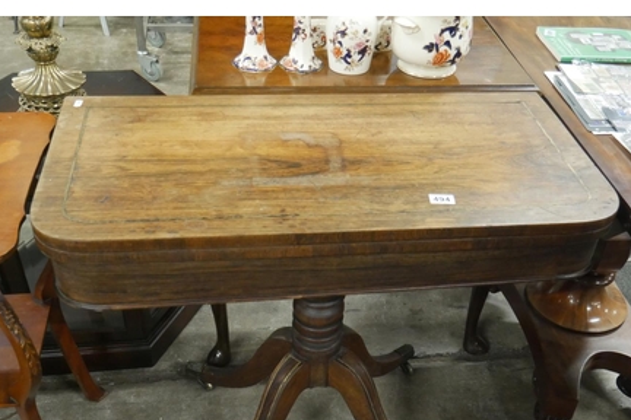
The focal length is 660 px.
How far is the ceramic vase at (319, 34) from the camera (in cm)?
150.2
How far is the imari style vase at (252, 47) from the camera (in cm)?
141.0
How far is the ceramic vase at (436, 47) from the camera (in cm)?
136.2
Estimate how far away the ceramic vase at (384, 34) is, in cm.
150.6
